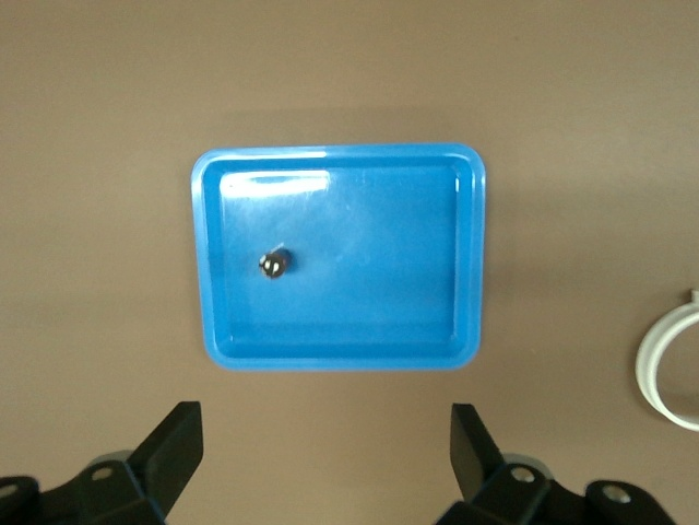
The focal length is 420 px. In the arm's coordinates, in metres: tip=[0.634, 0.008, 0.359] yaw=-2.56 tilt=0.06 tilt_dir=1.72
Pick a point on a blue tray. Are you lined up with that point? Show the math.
Blue tray: pixel (340, 354)
Going straight down, the gripper lands at: (351, 276)
Gap right in the image ≈ -0.016 m
Gap up in the image ≈ -0.096 m
Image right, in the arm's axes = (cos(yaw), sin(yaw)) = (cos(-2.56), sin(-2.56)) = (-0.836, -0.549)
Image up, in the arm's axes = (-sin(yaw), cos(yaw)) = (0.549, -0.836)
Move = gap right × image right + gap up × image up = -0.016 × (-0.836, -0.549) + (-0.096) × (0.549, -0.836) = (-0.039, 0.089) m
Target = tip + move = (0.634, 0.008) + (-0.039, 0.089) = (0.595, 0.097) m
Distance to move = √((-0.039)² + 0.089²) = 0.097 m
Lined up (within 0.02 m)? 0.097 ≥ 0.02, so no
